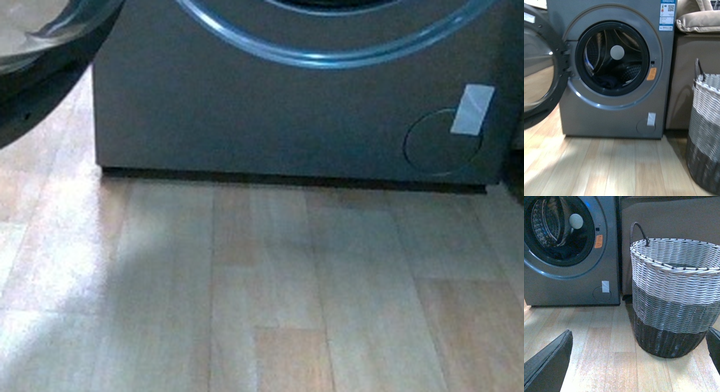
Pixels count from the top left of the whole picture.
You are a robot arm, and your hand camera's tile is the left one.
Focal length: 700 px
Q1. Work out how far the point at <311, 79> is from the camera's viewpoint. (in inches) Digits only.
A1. 39.1

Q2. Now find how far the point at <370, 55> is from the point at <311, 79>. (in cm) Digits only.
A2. 8.6

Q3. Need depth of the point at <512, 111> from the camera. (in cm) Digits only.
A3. 105.4

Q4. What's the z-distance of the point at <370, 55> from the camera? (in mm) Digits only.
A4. 973

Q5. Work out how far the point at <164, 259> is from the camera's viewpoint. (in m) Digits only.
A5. 0.930

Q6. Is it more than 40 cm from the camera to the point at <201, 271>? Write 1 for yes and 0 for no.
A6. 1

